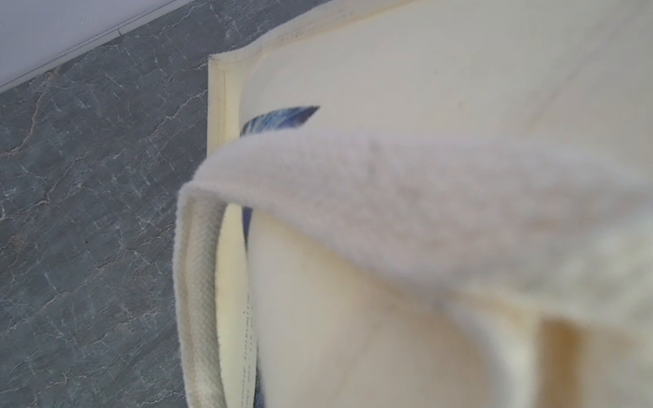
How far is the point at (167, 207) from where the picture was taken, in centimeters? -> Estimated at 37.5 cm.
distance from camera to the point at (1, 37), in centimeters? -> Somewhere near 39.9 cm.
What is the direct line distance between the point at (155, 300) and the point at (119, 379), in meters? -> approx 0.072 m
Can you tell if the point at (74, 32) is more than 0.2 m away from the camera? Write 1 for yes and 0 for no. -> 1
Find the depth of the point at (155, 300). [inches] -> That's 13.9 in.
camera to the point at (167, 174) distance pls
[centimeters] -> I'd say 38.2 cm.
